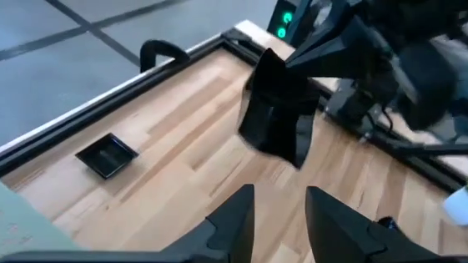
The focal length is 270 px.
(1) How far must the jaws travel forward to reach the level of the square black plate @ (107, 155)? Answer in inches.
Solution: 11.3in
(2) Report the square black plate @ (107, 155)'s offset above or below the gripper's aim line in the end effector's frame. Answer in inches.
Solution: 3.5in down
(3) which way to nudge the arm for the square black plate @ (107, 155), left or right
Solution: Left
